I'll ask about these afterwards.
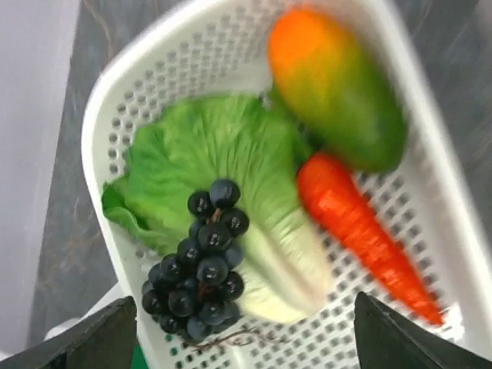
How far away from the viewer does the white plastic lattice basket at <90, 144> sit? 0.336 m
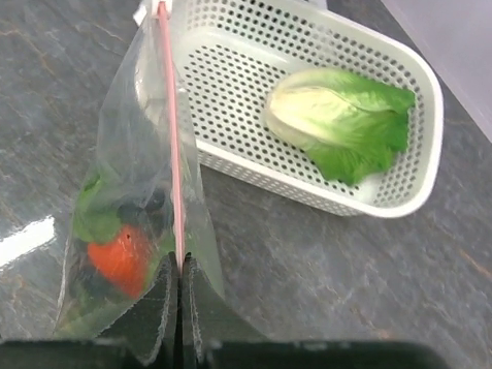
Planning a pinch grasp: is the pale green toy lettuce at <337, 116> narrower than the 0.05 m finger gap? no
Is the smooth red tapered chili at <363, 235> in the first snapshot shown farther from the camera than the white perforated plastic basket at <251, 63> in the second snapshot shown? no
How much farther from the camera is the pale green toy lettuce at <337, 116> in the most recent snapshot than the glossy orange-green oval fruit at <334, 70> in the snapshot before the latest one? 0.188 m
